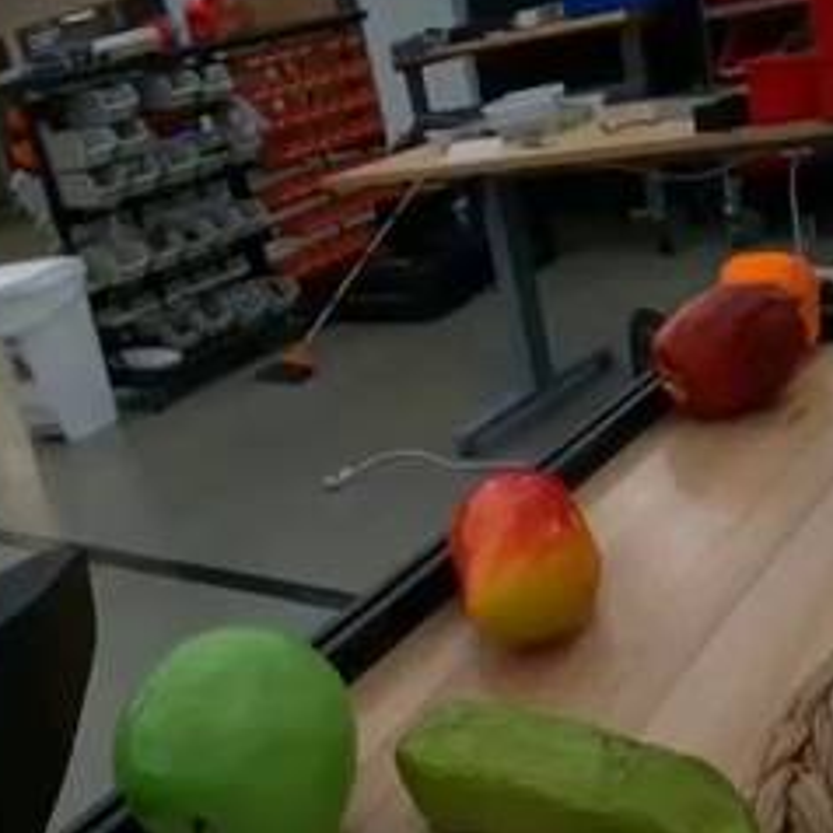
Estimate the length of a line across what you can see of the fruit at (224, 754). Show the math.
Physical span ≈ 7.9 cm
Edges: (117, 754), (355, 754)
Span in pixels = 355 - 117 = 238 px
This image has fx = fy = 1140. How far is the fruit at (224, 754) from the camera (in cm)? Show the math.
Depth = focal length * physical span / span in pixels = 1140 * 7.9 / 238 = 37.8 cm
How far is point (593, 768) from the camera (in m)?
0.345
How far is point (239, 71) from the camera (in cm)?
448.8
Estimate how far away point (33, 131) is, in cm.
397.3
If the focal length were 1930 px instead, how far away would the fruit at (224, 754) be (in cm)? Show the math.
Depth = focal length * physical span / span in pixels = 1930 * 7.9 / 238 = 64.1 cm
